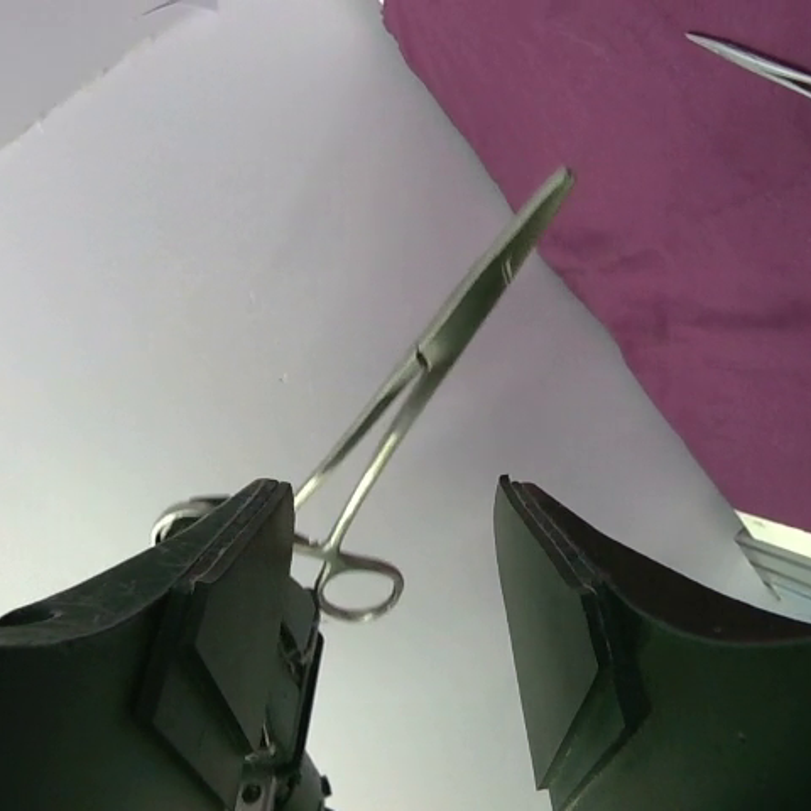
Prompt: Do we move right or left to line up with the purple cloth at (x=742, y=232)? Reply in plain English.
Response: Relative to my fingers, the purple cloth at (x=742, y=232) is on my right.

Prompt: Is the thin silver instrument at (x=767, y=68) left or right of the gripper, and by how much (cm)? Roughly is fine. Reply in plain English.
Response: To be in line with the thin silver instrument at (x=767, y=68), the fingertips should slide 18 centimeters to the right.

Prompt: Please estimate how far the purple cloth at (x=742, y=232) lies ahead of the gripper tips along its pointing axis. Answer in cm. Roughly is fine. Reply in plain English.
Response: Projected onto the approach axis, the distance from the fingertips to the purple cloth at (x=742, y=232) comes to 25 centimeters.

Prompt: How far ahead, along the approach direction, is the thin silver instrument at (x=767, y=68) from the gripper fingers (cm)? Roughly is fine. Reply in plain English.
Response: The fingertips would come level with the thin silver instrument at (x=767, y=68) after a forward move of 24 centimeters.

